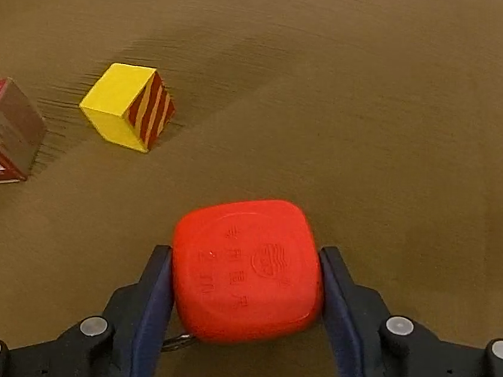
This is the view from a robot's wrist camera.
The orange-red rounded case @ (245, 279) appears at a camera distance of 3.7 in.
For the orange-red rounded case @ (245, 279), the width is 1.6 in.
